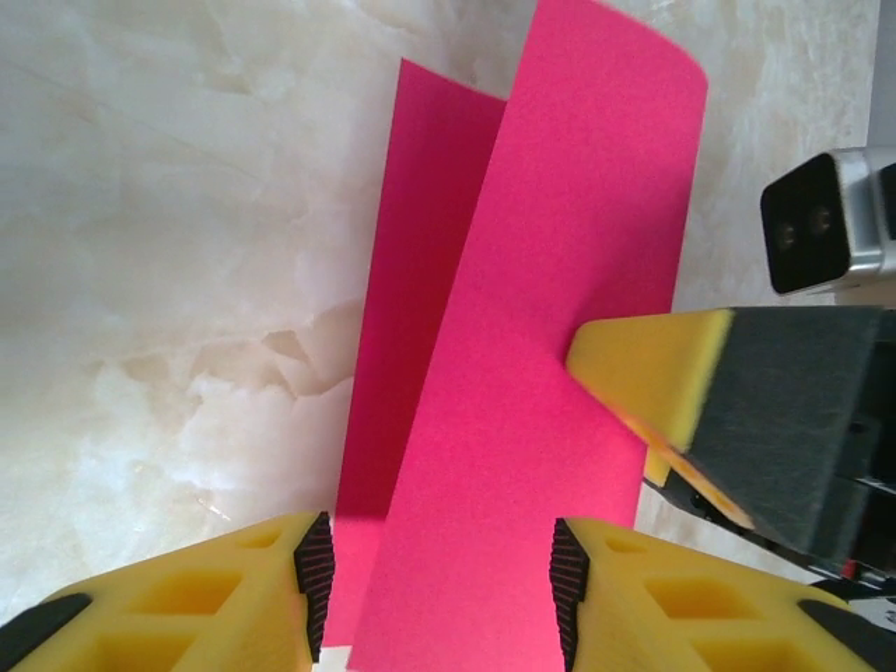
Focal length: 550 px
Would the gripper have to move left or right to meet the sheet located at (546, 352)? Right, judging by the image.
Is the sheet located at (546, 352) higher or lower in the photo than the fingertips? In the photo, the sheet located at (546, 352) appears higher than the fingertips.
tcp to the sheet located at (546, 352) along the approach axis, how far The sheet located at (546, 352): 6.8 cm.
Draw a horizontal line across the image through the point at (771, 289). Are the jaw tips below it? Yes.
